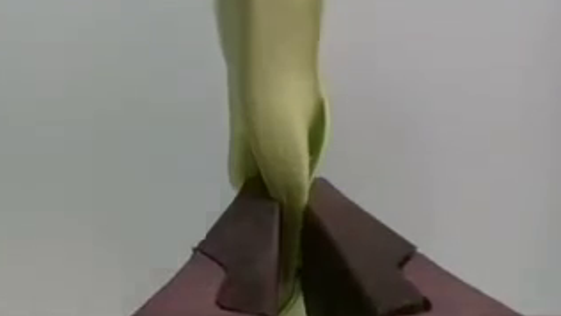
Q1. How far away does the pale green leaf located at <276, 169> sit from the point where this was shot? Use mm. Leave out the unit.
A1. 101

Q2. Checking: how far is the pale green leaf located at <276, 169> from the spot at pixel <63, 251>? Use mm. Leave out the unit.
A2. 121

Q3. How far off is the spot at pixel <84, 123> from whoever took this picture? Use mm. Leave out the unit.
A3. 193

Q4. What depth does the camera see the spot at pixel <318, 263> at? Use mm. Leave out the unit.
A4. 87

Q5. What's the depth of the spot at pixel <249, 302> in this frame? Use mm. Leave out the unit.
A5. 63

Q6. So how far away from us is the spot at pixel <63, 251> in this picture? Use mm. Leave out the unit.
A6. 193

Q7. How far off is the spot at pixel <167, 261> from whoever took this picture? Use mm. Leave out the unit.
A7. 198

